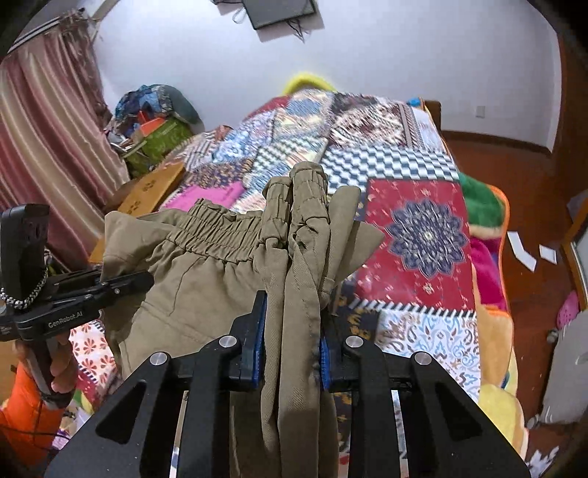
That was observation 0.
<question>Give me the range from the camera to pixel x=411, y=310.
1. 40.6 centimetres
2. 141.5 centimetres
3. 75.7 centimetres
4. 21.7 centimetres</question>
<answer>4</answer>
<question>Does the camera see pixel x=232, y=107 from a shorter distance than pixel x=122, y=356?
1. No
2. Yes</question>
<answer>1</answer>
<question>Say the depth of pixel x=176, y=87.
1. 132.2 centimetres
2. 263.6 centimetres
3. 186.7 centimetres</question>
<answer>1</answer>
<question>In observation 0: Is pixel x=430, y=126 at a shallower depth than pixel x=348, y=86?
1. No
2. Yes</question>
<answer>2</answer>
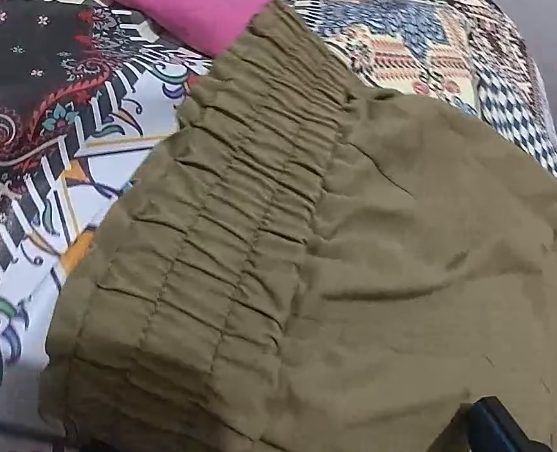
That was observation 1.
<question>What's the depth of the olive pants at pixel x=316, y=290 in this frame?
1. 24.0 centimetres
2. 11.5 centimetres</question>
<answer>2</answer>
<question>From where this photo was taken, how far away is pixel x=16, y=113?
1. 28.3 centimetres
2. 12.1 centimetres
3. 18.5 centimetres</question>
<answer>2</answer>
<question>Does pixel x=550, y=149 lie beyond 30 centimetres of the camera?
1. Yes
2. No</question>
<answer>1</answer>
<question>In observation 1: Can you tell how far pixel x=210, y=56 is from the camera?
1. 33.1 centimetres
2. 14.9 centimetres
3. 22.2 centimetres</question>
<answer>3</answer>
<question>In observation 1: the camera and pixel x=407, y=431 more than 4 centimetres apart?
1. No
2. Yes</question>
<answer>2</answer>
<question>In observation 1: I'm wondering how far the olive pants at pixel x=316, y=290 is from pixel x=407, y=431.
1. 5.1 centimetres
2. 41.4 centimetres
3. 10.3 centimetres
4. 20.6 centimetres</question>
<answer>1</answer>
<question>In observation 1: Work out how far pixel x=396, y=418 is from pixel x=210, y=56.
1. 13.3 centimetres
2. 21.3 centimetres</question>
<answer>2</answer>
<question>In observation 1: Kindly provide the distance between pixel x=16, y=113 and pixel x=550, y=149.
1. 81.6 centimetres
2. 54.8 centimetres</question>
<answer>2</answer>
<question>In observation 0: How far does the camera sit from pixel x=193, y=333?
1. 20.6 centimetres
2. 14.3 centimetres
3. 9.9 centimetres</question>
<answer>2</answer>
